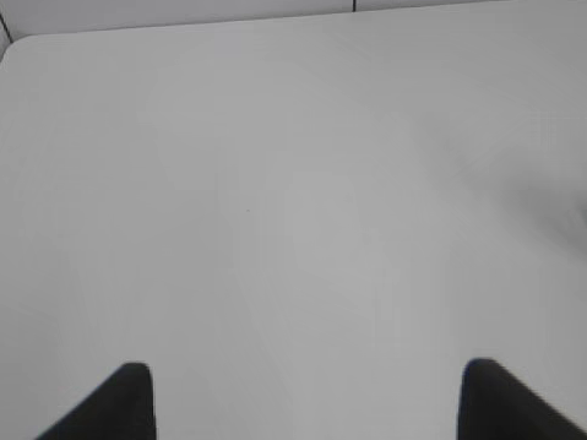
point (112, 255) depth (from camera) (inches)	18
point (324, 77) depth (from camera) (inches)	24
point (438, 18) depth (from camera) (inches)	26
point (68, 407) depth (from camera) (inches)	15
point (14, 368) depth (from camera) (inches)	15
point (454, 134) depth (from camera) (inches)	21
